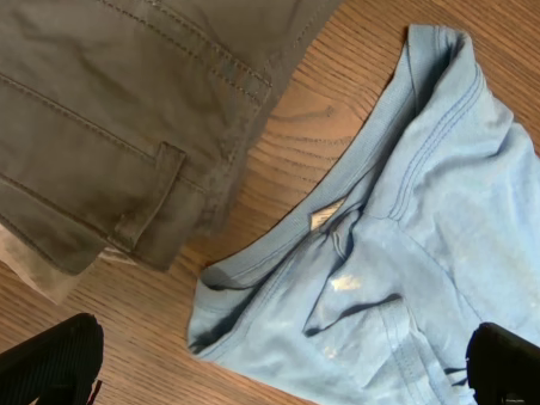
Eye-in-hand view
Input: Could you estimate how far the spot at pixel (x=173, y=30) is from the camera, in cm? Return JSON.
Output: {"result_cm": 15.4}
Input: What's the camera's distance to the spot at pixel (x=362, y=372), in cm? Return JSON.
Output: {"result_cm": 26.2}
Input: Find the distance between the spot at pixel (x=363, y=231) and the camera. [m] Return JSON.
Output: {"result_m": 0.240}
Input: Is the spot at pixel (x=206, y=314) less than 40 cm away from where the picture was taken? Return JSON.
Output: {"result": true}
